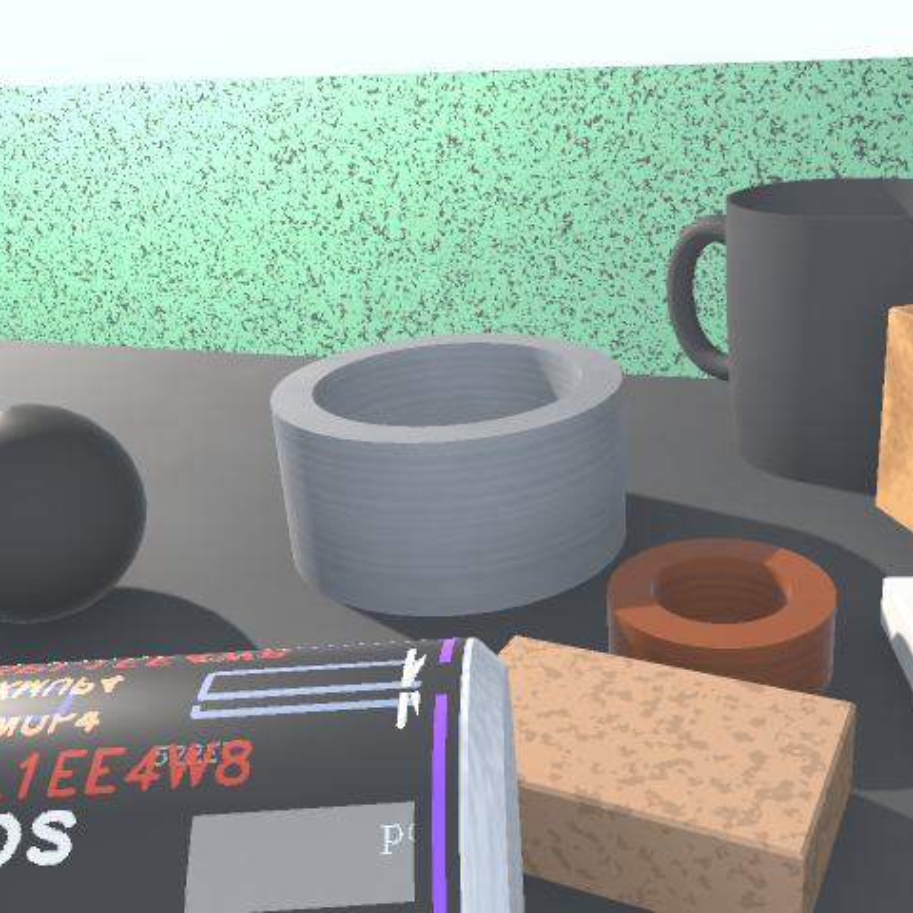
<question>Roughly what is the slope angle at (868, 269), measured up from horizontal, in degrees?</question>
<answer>89°</answer>
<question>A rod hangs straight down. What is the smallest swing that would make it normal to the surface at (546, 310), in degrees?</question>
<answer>90°</answer>
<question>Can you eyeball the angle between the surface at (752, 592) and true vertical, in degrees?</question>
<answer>0°</answer>
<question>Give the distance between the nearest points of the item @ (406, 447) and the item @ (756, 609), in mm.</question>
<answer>25 mm</answer>
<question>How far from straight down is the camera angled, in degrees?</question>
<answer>69°</answer>
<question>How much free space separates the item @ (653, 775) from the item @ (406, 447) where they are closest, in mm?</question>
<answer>47 mm</answer>
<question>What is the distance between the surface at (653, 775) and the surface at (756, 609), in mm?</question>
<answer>87 mm</answer>
